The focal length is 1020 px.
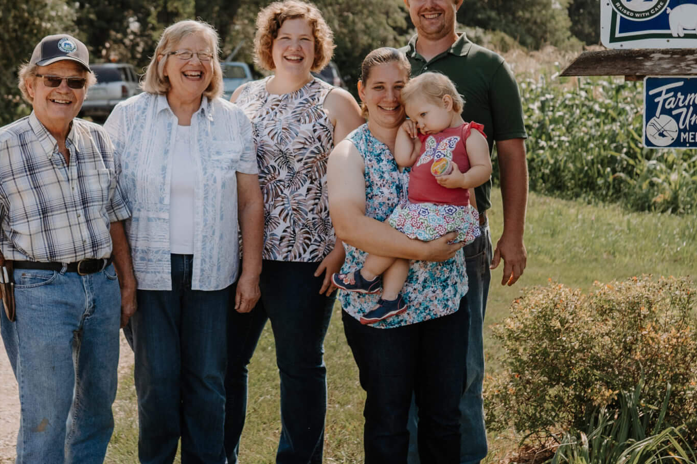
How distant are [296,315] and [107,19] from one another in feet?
91.8

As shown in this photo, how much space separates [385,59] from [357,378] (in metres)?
3.07

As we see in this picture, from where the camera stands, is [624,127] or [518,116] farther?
[624,127]

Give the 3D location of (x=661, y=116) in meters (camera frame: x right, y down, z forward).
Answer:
(1.20, -0.45, 3.93)

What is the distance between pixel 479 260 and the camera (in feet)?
13.4

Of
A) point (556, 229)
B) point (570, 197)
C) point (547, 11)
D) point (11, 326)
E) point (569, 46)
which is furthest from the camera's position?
point (547, 11)

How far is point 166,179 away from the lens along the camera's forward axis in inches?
156

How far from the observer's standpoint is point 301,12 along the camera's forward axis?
406cm

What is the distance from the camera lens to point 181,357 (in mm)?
4154

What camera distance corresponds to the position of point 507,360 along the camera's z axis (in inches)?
177

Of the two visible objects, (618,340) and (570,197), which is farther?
(570,197)

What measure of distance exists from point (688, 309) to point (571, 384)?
0.70 metres

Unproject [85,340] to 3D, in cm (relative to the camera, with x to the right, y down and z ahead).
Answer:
(-101, 41, 393)

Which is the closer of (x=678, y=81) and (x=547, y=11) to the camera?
(x=678, y=81)

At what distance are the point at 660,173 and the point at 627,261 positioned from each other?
3.06 m

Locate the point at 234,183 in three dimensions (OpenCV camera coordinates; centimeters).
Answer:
(-45, -19, 401)

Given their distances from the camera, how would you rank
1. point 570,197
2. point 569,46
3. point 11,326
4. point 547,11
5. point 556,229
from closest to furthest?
point 11,326, point 556,229, point 570,197, point 569,46, point 547,11

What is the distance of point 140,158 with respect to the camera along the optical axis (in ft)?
13.1

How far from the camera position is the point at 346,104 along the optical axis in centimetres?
406

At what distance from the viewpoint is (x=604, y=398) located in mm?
4218

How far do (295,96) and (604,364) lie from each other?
5.56 feet

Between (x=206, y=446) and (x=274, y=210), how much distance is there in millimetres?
1013

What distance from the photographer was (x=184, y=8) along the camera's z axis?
104 feet
